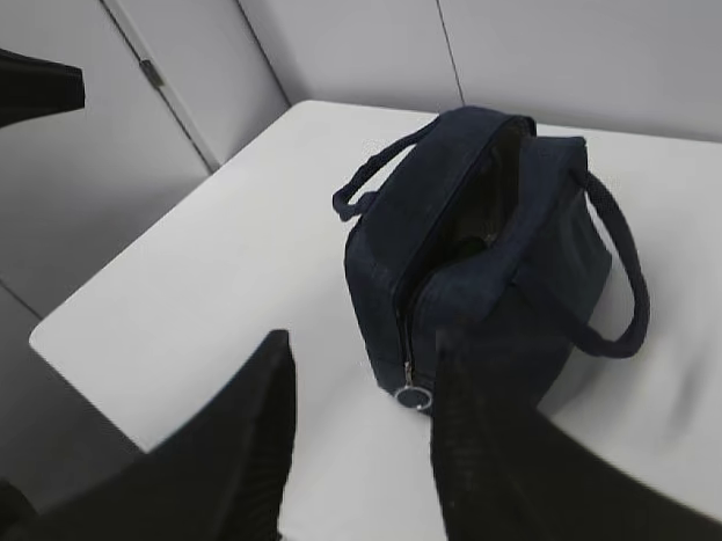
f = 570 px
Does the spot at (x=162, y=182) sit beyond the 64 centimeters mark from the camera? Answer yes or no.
yes
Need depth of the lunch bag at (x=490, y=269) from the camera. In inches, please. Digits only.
13.9
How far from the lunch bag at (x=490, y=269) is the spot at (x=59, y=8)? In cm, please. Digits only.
72.1
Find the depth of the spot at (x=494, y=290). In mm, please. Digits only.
343
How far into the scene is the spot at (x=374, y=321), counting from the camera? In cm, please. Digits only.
41.6
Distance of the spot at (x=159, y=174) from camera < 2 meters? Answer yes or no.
yes
